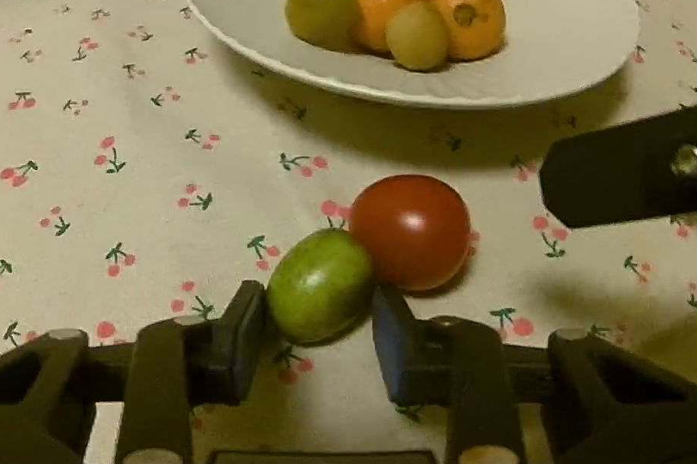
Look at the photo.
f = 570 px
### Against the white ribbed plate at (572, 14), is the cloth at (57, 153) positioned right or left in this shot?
left

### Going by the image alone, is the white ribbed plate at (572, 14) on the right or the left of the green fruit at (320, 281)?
right

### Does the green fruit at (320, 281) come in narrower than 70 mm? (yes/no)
yes

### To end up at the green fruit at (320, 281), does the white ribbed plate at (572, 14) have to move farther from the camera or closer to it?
closer

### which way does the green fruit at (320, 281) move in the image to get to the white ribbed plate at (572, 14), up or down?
up

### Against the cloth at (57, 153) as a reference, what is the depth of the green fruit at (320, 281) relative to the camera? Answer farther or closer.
closer

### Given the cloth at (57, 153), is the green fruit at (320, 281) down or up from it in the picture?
down

